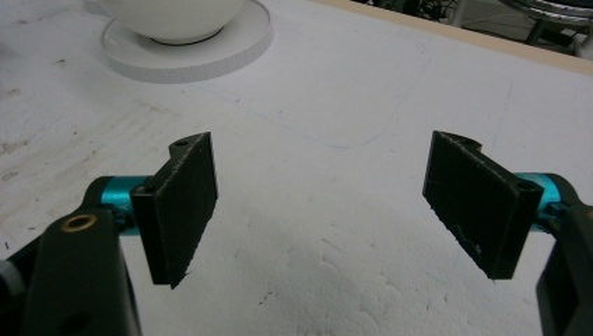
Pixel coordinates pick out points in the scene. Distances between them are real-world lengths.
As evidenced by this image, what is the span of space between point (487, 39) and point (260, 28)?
0.236 m

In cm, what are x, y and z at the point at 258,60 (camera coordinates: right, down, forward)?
(-3.6, -10.0, 28.5)

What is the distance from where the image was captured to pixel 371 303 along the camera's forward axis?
144mm

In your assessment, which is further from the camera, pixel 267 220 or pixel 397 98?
pixel 397 98

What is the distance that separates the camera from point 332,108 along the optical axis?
23.8 centimetres

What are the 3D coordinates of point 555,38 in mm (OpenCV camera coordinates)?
(1329, -660, 1546)

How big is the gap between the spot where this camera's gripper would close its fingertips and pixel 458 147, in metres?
0.047

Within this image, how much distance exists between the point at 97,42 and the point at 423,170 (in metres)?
0.337

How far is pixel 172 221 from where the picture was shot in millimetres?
78

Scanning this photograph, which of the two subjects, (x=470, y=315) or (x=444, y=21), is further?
(x=444, y=21)

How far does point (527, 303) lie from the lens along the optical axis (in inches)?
5.62

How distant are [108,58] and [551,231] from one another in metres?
0.328

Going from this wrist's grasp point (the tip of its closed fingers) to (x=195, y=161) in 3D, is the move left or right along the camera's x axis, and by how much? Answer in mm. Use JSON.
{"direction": "left", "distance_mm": 40}

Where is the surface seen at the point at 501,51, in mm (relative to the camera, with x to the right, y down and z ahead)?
(202, -114, 296)

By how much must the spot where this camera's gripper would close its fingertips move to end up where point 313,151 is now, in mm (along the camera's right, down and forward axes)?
(3, -17, 95)

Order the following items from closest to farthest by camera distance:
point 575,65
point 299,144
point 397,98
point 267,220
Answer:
point 267,220
point 299,144
point 397,98
point 575,65

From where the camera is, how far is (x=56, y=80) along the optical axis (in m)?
0.268

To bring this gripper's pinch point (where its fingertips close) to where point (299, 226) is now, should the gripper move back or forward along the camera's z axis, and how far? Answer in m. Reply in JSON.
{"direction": "forward", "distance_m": 0.059}

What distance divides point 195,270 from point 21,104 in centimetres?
22.1

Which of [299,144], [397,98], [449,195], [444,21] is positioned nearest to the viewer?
[449,195]

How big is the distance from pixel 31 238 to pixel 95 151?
6.6 cm

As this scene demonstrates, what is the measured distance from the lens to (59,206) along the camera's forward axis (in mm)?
181

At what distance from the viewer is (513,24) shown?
5.503 ft

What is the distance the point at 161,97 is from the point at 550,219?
0.257 metres

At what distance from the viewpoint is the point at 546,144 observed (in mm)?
210

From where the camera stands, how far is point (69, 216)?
0.070 meters

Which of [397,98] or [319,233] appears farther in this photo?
[397,98]
